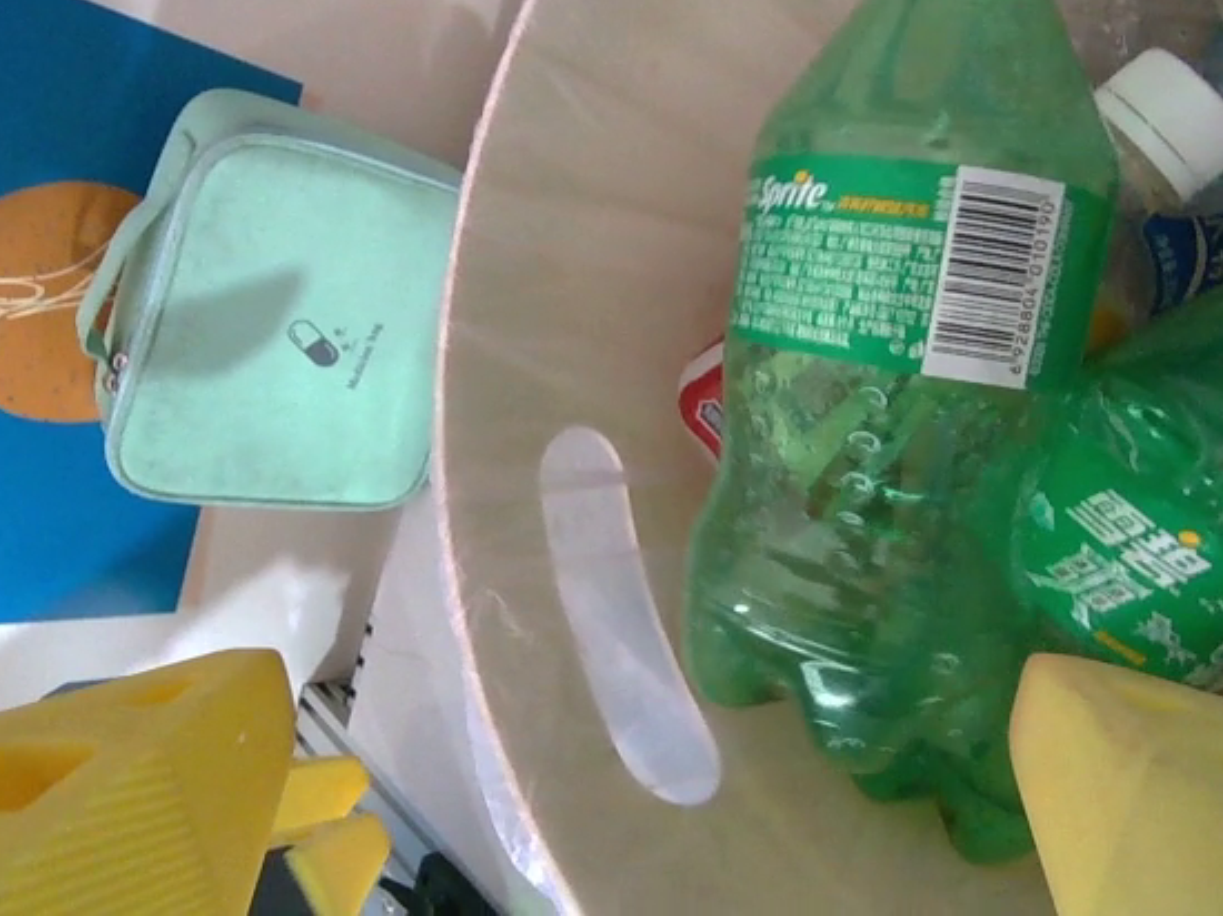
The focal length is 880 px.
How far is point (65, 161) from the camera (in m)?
0.54
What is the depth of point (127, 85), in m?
0.55
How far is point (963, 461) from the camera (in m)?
0.14
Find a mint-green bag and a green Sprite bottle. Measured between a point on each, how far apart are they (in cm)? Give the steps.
Mint-green bag: pixel (267, 327), depth ≈ 54.6 cm
Green Sprite bottle: pixel (890, 339), depth ≈ 13.4 cm
Difference across the image ≈ 27.3 cm
Depth difference = 54.6 - 13.4 = 41.2 cm
Straight-line distance = sqrt(difference across the image^2 + depth difference^2) = sqrt(27.3^2 + 41.2^2) = 49.4 cm
